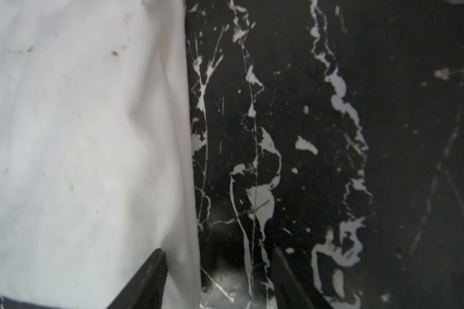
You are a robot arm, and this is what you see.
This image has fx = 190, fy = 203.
Calculate the end-effector-frame translation, excluding approach, that aligns the gripper with the white cloth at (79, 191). Measure in centimeters.

7.7 left; 2.5 up

